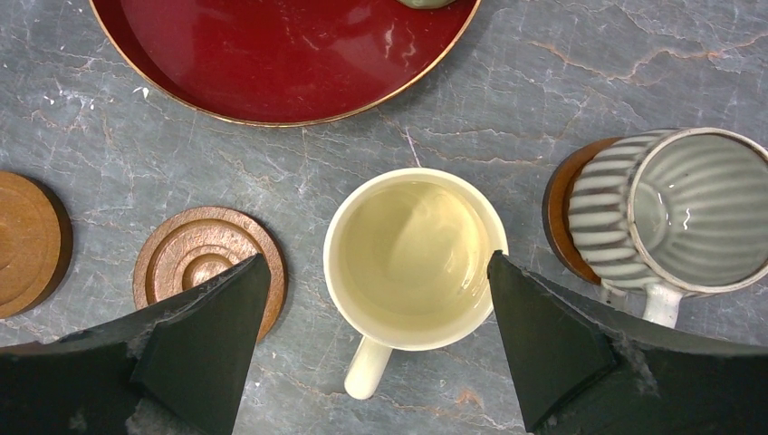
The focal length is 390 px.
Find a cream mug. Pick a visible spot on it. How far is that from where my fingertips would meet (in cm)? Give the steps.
Where the fingertips would meet: at (377, 263), depth ~ 15.0 cm
Cream mug: at (414, 236), depth ~ 27.2 cm
Forward = object depth - fingertip depth = 27.2 - 15.0 = 12.2 cm
Right of the fingertips ~ 2.4 cm
Down from the fingertips ~ -0.5 cm
Distance = sqrt(forward**2 + right**2 + down**2) = sqrt(12.2**2 + 2.4**2 + (-0.5)**2) = 12.4 cm
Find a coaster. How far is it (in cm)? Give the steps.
Pixel: (35, 226)
Opposite edges: (36, 181), (36, 305)
Size in the image = 305 - 181 = 124 px
Actual size ~ 9.0 cm
Distance = focal length * actual size / size in the image = 390 * 9.0 / 124 = 28.3 cm
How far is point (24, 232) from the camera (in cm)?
28.3
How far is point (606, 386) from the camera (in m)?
0.073
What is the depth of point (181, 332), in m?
0.085
